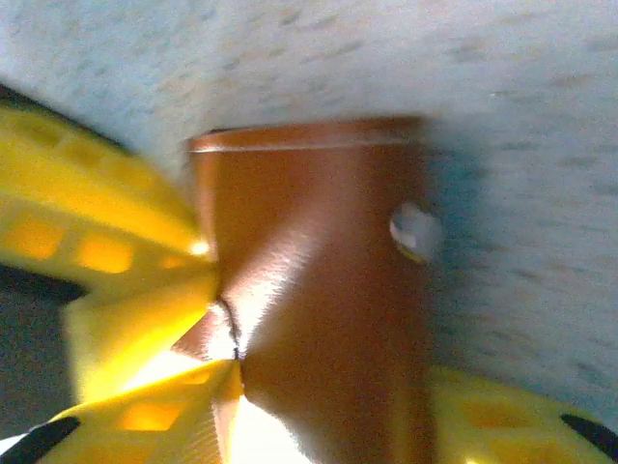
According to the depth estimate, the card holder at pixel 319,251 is 8.0cm from the camera.
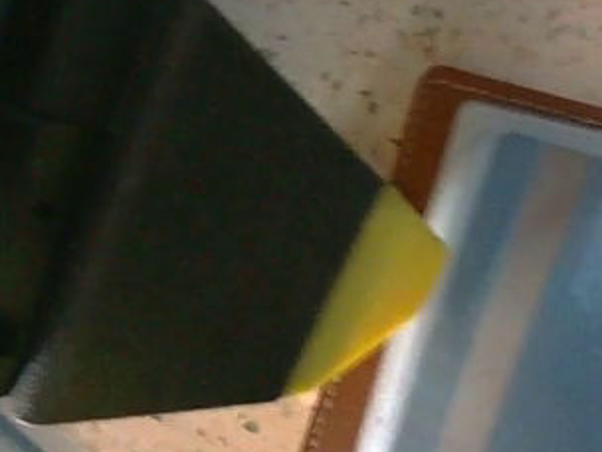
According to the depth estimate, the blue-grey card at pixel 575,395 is 13.6cm from the camera.
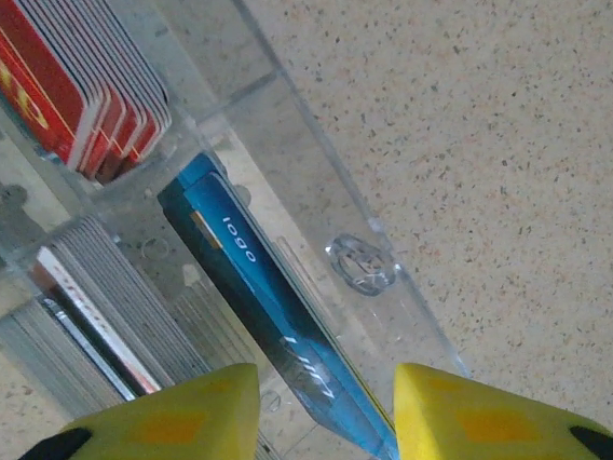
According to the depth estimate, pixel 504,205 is 23.1cm from the camera.
